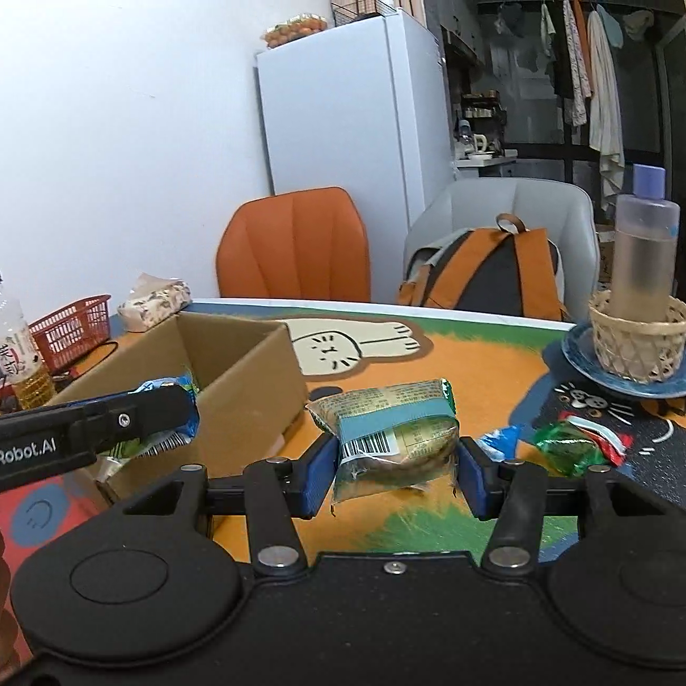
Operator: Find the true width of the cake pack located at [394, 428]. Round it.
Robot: 0.04 m.
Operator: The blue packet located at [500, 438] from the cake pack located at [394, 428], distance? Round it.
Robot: 0.16 m.
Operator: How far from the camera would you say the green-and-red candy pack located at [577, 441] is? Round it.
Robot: 0.26 m.
